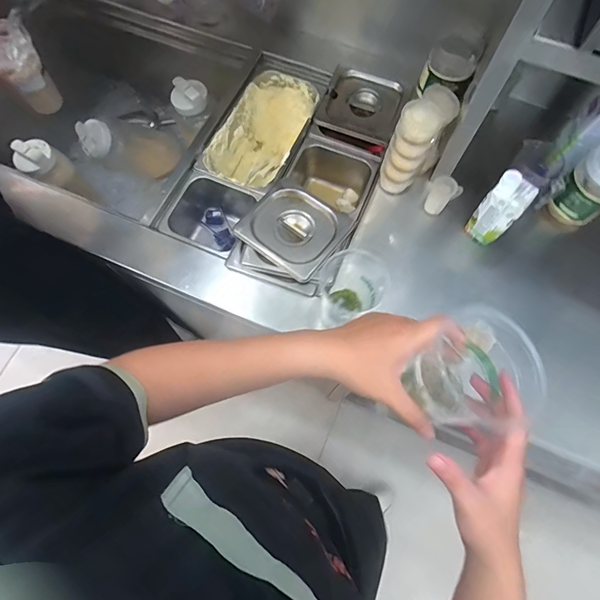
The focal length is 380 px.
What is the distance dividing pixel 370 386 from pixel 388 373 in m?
0.02

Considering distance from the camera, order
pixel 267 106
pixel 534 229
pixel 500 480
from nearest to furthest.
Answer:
pixel 500 480, pixel 534 229, pixel 267 106

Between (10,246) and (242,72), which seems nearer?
(10,246)

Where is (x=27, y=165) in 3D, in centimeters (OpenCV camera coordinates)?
(-63.9, -31.5, 88.2)

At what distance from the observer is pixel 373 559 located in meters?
0.65

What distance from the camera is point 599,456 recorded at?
701mm

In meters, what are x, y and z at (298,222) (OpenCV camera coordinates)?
(-0.003, -0.143, 0.700)

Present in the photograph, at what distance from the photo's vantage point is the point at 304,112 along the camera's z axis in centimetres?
86.8

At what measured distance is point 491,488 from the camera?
306 millimetres

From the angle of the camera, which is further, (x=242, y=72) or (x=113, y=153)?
(x=113, y=153)

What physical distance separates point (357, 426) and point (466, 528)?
103.8cm

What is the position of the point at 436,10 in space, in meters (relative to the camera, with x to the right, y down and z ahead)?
(0.442, -0.939, 1.218)

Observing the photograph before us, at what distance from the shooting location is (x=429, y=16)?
123.7 centimetres

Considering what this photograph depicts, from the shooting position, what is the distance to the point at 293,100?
86.6 cm

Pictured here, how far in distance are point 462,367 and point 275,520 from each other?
298mm

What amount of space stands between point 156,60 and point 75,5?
0.24 metres

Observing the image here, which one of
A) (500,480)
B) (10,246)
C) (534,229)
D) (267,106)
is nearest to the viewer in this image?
(500,480)

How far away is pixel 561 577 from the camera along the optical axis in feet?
4.54

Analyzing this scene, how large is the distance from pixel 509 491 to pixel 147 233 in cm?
70.7

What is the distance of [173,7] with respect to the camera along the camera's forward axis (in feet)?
3.00

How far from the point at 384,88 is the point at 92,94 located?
0.83 m

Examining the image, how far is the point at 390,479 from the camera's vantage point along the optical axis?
1.26m

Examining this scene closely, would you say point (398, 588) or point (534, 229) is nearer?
point (534, 229)
